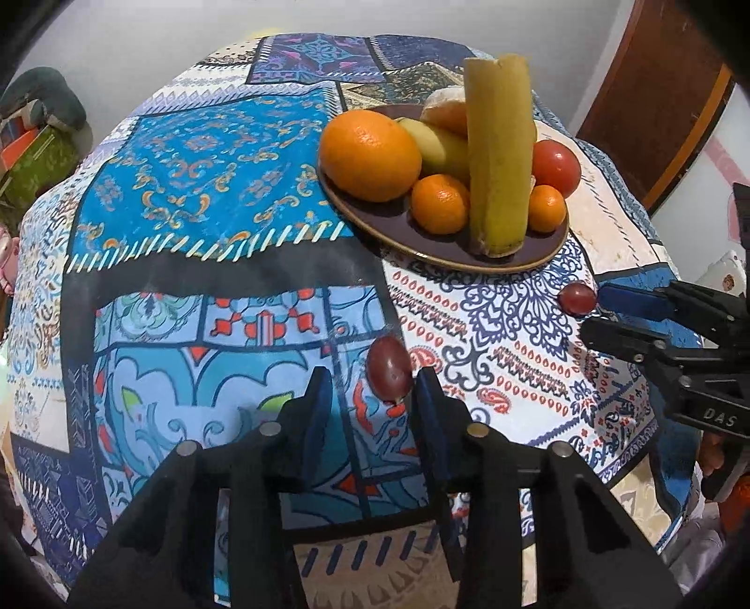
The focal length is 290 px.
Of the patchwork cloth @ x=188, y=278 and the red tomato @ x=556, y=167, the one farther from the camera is the red tomato.
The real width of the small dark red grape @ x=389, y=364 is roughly 1.9 centimeters.
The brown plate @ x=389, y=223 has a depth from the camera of 16.2 centimeters.
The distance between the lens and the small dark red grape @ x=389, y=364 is 11.7 centimeters.
